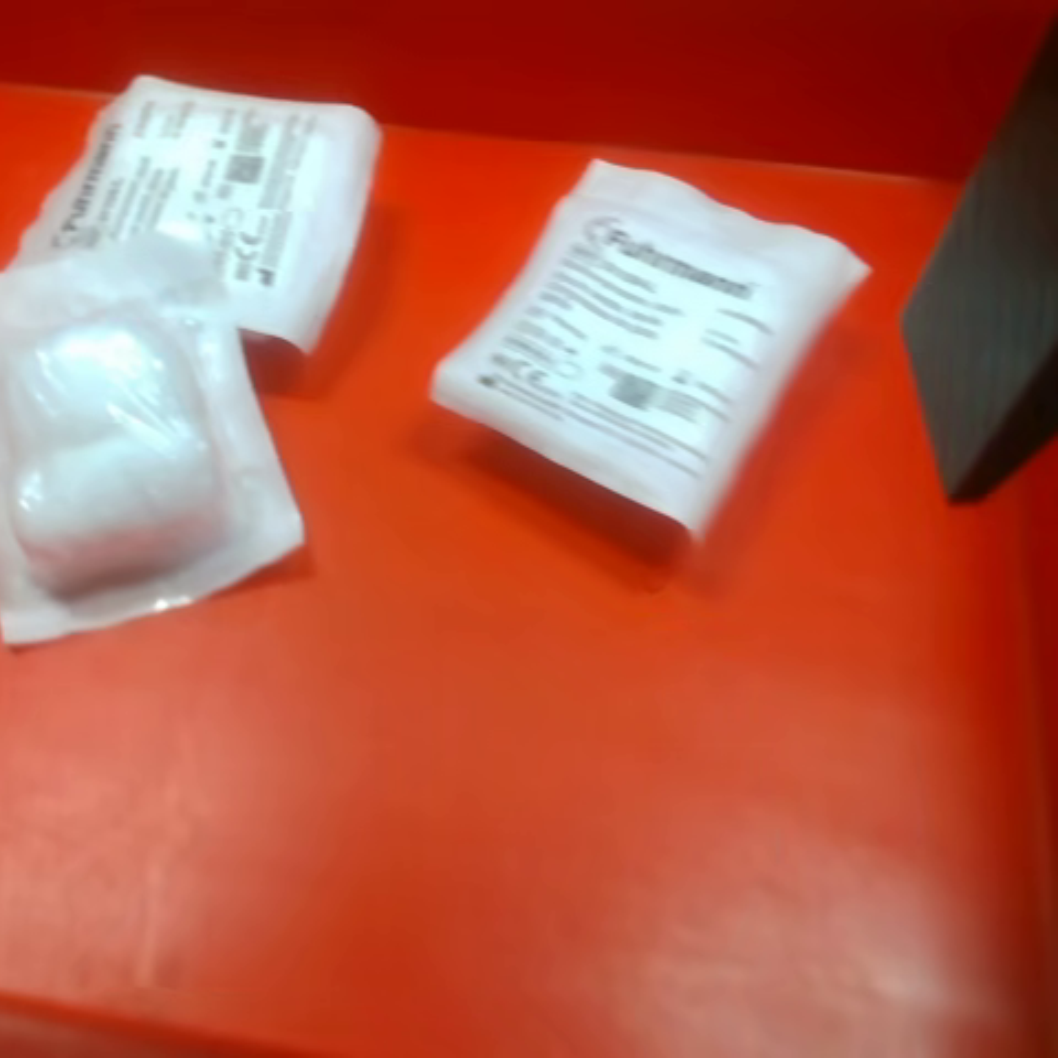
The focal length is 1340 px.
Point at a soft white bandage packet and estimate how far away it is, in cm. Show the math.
Pixel: (649, 336)
Endpoints: (532, 255), (772, 408)
Apparent size = √((772 − 532)² + (408 − 255)²) = 285 px
Actual size ≈ 6.7 cm
Depth = focal length × actual size ÷ apparent size = 1340 × 6.7 ÷ 285 = 31.5 cm
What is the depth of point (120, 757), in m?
0.28
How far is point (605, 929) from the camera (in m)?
0.27
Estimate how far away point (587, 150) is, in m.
0.38
